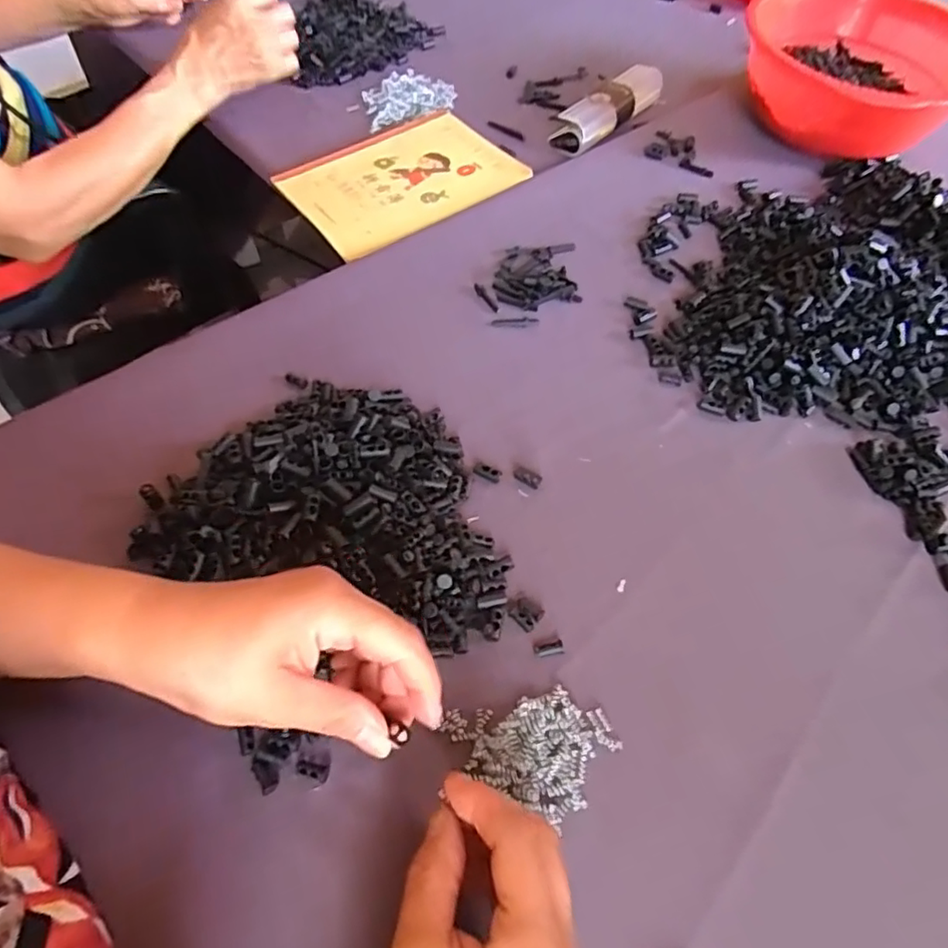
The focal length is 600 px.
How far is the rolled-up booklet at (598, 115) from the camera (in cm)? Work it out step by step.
Edges: (550, 146), (659, 69)
Actual span ≈ 14.4 cm
Span in the image = sqrt((659 - 550)^2 + (146 - 69)^2) = 133 px
Distance from the camera = focal length * actual span / span in the image = 600 * 14.4 / 133 = 65.0 cm
